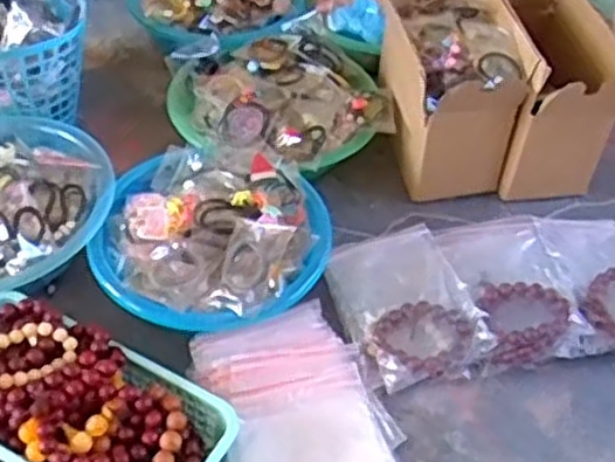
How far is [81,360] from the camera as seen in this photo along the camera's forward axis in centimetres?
70.1

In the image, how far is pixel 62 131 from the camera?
0.897m

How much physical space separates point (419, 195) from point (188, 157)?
0.886 ft

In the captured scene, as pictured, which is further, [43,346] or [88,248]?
[88,248]

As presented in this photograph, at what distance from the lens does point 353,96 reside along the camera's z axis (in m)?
0.962

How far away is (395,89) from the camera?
3.142 feet

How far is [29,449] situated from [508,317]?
437 mm

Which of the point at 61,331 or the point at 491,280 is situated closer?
the point at 61,331

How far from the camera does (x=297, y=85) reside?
957mm

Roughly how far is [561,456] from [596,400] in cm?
7.4

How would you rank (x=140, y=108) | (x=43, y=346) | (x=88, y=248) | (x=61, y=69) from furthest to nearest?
(x=140, y=108) → (x=61, y=69) → (x=88, y=248) → (x=43, y=346)

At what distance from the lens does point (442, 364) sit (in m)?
0.771

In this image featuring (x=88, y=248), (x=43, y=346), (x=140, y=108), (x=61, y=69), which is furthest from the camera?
(x=140, y=108)

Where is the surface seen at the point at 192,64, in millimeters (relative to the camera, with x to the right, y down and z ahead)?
(-135, -195, 984)

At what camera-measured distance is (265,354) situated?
754 millimetres

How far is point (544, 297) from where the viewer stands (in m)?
0.812

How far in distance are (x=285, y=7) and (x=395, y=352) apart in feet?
1.662

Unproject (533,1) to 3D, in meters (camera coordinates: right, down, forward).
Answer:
(0.279, -0.283, 1.004)

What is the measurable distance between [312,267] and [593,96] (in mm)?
341

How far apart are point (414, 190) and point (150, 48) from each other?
1.416 ft

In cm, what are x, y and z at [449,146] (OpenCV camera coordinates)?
(15.6, -9.3, 90.4)

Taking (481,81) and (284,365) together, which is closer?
(284,365)

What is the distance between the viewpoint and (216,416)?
726mm
